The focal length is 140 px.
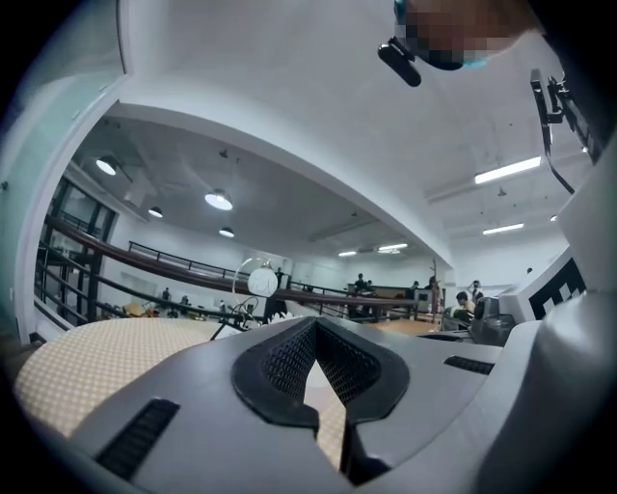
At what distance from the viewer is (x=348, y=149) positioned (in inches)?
65.50

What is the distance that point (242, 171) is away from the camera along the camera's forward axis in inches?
112.05

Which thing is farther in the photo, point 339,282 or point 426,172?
point 339,282

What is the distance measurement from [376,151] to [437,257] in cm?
306.9

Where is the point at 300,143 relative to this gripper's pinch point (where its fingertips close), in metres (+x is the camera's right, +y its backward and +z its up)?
(-0.107, -1.154, 1.061)

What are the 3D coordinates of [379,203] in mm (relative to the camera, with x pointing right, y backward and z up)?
(895, -1753, 551)

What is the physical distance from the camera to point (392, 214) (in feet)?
6.232

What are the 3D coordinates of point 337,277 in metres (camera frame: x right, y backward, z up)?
(1.130, -5.845, -1.313)

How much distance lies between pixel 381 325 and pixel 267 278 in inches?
50.05

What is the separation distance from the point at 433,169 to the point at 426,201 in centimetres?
91.5

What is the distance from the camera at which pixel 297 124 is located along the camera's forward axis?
1.300 meters

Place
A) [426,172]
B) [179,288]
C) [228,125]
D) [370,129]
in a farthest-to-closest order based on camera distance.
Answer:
[179,288] > [426,172] > [370,129] > [228,125]

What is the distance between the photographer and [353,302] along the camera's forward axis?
135.6cm

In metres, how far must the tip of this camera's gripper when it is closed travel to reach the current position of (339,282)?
6.032

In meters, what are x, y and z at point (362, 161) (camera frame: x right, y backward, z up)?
(0.722, -1.780, 1.153)

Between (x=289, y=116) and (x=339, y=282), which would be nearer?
(x=289, y=116)

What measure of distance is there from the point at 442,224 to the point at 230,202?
568.6cm

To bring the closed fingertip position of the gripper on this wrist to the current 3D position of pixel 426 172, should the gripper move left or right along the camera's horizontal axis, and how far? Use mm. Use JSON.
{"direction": "right", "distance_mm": 2530}

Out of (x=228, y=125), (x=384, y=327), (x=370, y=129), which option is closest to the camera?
(x=228, y=125)

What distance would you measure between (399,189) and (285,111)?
7.029ft

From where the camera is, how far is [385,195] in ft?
6.218

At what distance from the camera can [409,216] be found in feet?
7.321

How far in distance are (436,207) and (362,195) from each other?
10.813ft

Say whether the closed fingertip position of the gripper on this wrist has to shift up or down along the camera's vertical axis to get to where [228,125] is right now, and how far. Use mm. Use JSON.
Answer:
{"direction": "up", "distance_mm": 1044}

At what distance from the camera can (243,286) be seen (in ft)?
2.904

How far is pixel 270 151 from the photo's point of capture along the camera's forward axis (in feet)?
3.867
